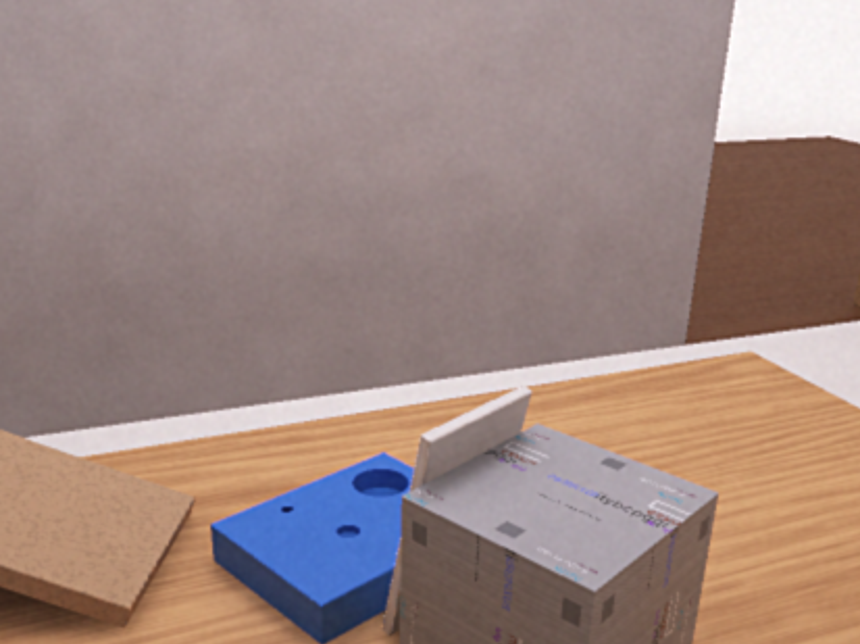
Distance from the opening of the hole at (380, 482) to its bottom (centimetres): 1.1
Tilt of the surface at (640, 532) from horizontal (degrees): 0
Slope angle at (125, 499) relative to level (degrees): 19
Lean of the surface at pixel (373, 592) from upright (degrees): 1
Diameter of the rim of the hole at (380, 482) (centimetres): 2.9
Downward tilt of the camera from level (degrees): 20
